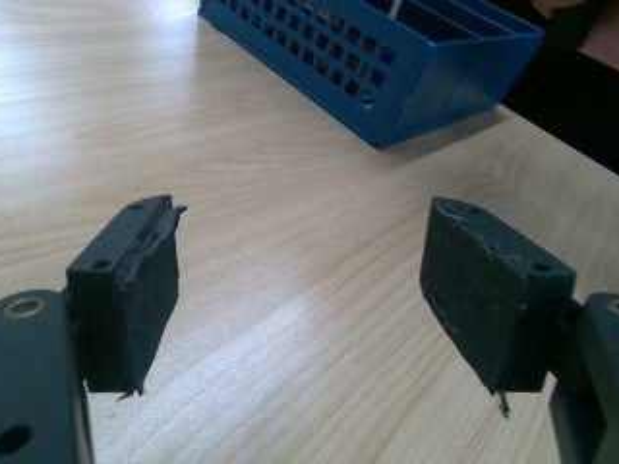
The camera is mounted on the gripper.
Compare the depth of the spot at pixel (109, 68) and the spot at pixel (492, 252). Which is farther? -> spot at pixel (109, 68)
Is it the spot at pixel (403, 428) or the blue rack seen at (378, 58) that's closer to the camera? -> spot at pixel (403, 428)
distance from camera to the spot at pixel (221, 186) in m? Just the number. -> 0.252
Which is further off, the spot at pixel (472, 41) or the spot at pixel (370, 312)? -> spot at pixel (472, 41)
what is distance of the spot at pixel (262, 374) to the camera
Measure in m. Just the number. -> 0.177
